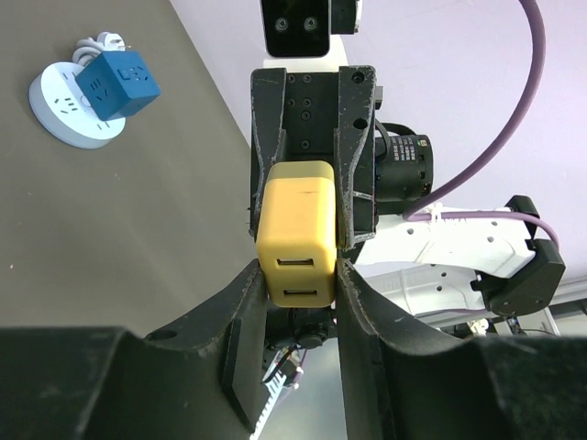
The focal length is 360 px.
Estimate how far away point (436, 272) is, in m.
0.450
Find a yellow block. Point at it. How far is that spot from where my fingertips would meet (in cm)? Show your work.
Where the fingertips would meet: at (300, 266), depth: about 14.9 cm
Yellow block: at (296, 236), depth: about 12.2 cm
Forward = object depth - fingertip depth = 12.2 - 14.9 = -2.7 cm
Right of the fingertips: about -0.1 cm
Down from the fingertips: about -1.4 cm
Total distance = sqrt(forward^2 + right^2 + down^2) = sqrt((-2.7)^2 + (-0.1)^2 + (-1.4)^2) = 3.0 cm
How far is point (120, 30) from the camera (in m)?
0.565
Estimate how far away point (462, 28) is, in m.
0.625
